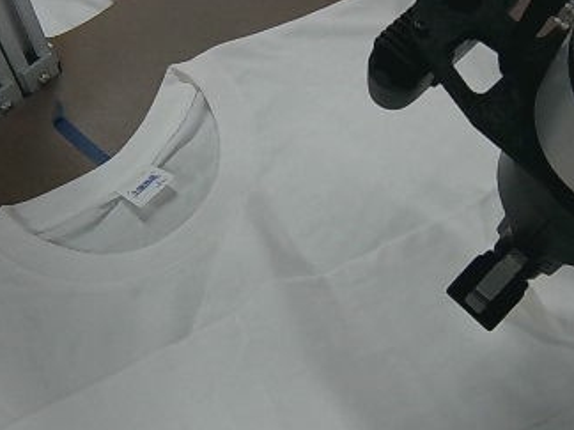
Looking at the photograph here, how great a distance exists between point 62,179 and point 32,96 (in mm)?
76

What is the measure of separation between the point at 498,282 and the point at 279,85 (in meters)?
0.290

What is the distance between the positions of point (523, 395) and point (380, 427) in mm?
81

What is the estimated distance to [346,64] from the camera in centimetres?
59.2

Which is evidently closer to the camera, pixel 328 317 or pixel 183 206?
pixel 328 317

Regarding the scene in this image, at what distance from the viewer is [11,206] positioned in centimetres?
54.3

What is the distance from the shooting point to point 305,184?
1.774 feet

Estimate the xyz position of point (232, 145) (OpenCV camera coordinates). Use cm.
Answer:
(-3.6, -4.7, 56.0)

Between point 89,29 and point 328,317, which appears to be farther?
point 89,29

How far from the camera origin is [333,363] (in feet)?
1.558

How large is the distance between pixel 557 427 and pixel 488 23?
0.253 meters

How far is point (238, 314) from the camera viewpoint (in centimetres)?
49.4

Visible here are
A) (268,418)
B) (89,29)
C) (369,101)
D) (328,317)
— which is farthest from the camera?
(89,29)

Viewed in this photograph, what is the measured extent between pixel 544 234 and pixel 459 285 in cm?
6.3

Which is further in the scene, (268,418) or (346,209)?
(346,209)

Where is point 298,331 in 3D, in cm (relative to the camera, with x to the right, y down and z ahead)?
(0.7, 6.8, 48.7)

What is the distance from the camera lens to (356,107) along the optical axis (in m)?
0.571

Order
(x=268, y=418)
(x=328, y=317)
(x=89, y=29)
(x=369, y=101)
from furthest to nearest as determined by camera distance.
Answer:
(x=89, y=29) → (x=369, y=101) → (x=328, y=317) → (x=268, y=418)

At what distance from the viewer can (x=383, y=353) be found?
0.476 metres

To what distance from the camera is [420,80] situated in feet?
1.015

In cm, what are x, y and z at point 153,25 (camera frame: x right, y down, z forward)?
(-10.1, -14.3, 62.2)

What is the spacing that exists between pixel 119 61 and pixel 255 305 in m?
0.224

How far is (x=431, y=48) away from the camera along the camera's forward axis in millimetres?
291
